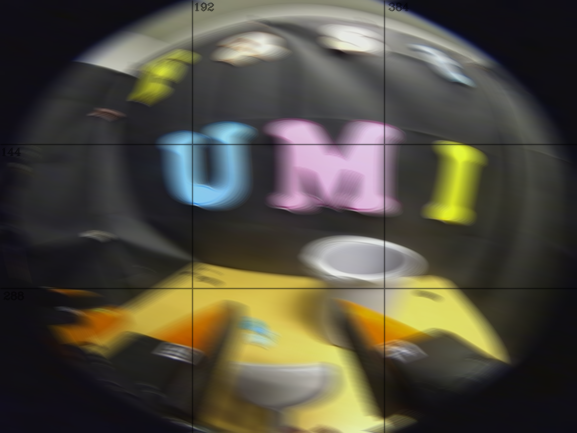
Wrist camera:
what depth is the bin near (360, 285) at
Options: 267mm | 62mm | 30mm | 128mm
267mm
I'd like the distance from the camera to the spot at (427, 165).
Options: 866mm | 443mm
443mm
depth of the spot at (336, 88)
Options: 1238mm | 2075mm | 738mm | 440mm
440mm
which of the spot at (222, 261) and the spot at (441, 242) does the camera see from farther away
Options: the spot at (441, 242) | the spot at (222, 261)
the spot at (222, 261)
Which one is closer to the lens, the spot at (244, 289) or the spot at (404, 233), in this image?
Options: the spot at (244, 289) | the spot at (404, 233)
the spot at (404, 233)
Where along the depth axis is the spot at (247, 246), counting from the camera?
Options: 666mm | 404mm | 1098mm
666mm
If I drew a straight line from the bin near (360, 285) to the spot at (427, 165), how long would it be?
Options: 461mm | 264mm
461mm
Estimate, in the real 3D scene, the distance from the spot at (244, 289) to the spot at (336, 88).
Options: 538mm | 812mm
812mm
